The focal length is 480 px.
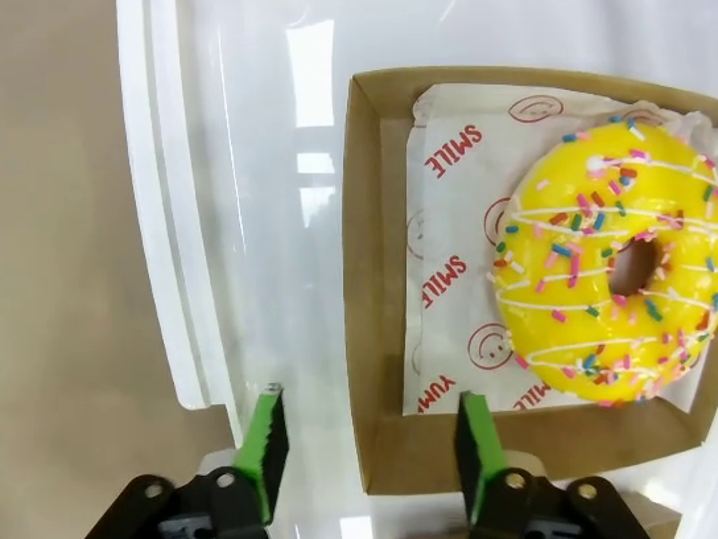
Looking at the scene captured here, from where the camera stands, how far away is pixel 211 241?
0.146 metres

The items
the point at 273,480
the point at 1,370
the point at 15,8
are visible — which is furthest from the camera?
the point at 1,370

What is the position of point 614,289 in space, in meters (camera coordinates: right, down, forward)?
(0.085, 0.006, 0.144)

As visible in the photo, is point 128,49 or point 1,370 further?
point 1,370

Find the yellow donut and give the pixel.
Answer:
[614,278]

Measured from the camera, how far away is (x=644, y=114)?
0.127m

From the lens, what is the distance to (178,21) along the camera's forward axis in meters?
0.124

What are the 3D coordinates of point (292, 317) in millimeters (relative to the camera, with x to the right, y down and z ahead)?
(-23, 17, 165)

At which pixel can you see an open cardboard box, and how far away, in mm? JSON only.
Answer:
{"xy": [383, 467], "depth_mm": 155}

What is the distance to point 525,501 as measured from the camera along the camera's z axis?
92 millimetres

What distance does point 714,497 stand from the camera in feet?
0.636

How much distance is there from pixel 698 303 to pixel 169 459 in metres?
0.218

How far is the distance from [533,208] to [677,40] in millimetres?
98

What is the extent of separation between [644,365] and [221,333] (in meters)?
0.139

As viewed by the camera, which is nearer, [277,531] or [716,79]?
[716,79]

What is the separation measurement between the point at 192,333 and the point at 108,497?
127 mm

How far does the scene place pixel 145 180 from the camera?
13.0cm

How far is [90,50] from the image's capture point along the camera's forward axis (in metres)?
0.145

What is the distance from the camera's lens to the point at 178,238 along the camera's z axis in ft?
0.452
